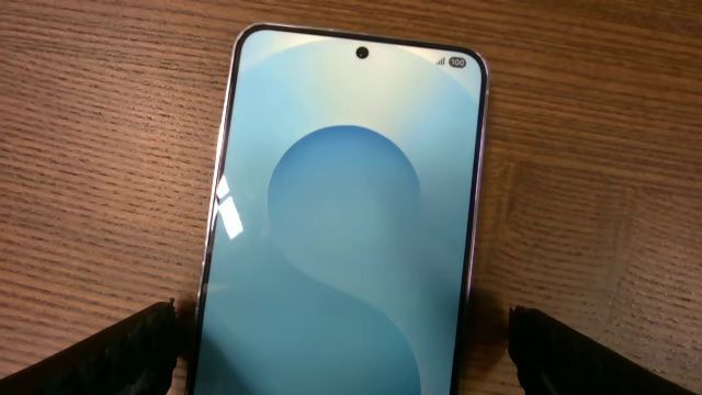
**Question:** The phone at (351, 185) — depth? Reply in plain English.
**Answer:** In camera coordinates, the phone at (351, 185) has a depth of 0.099 m.

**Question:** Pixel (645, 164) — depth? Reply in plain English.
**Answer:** In camera coordinates, pixel (645, 164) has a depth of 0.107 m.

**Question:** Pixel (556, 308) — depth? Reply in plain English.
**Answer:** In camera coordinates, pixel (556, 308) has a depth of 0.103 m.

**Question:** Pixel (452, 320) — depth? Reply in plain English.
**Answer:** In camera coordinates, pixel (452, 320) has a depth of 0.100 m.

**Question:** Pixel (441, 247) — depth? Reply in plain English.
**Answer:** In camera coordinates, pixel (441, 247) has a depth of 0.102 m.

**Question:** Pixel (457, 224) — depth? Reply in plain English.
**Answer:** In camera coordinates, pixel (457, 224) has a depth of 0.102 m.

